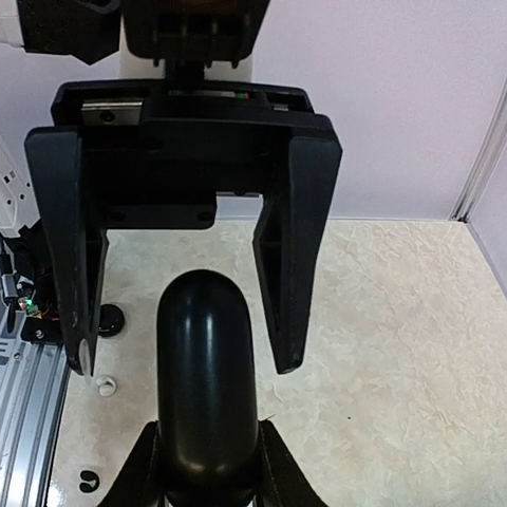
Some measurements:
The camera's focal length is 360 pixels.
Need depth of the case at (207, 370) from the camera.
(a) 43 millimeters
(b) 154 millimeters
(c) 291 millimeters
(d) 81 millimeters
(d) 81 millimeters
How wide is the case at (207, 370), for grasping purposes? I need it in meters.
0.024 meters.
